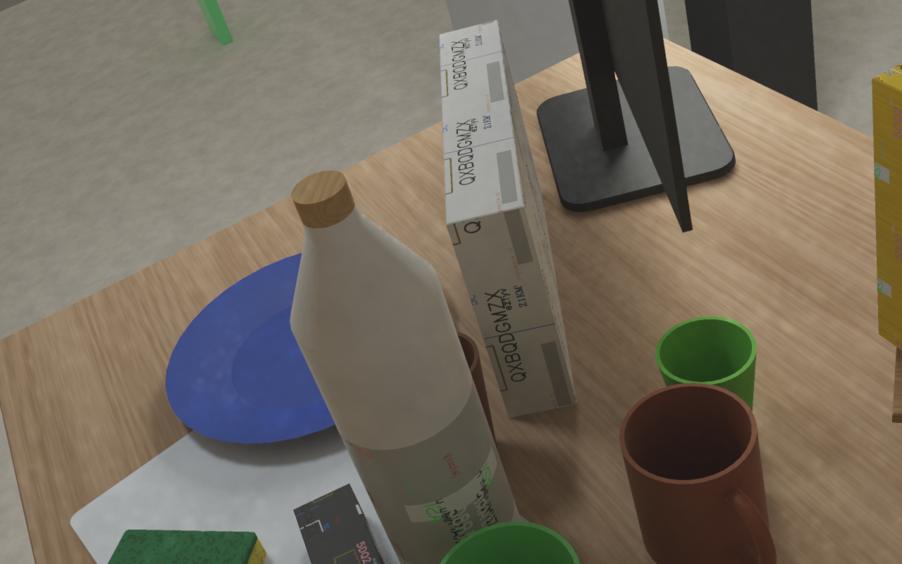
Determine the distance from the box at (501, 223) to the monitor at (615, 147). About 38.6 cm.
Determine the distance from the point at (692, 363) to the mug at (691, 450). About 7.5 cm.
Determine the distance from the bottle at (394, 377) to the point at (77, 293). About 232.7 cm.
